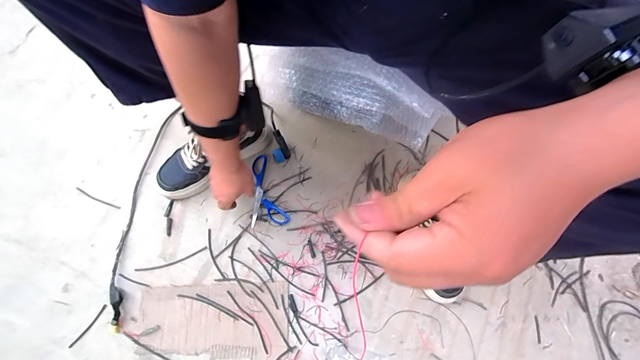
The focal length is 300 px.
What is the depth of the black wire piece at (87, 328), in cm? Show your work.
Endpoints: (107, 305), (70, 348)
Actual size ≈ 11.4 cm
Apparent size = √((107 − 70)² + (348 − 305)²) = 57 px
Distance = focal length × actual size ÷ apparent size = 300 × 11.4 ÷ 57 = 60.0 cm
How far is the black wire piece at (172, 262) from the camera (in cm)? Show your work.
Endpoints: (135, 271), (207, 248)
Actual size ≈ 16.1 cm
Apparent size = √((207 − 135)² + (271 − 248)²) = 76 px
Distance = focal length × actual size ÷ apparent size = 300 × 16.1 ÷ 76 = 63.6 cm
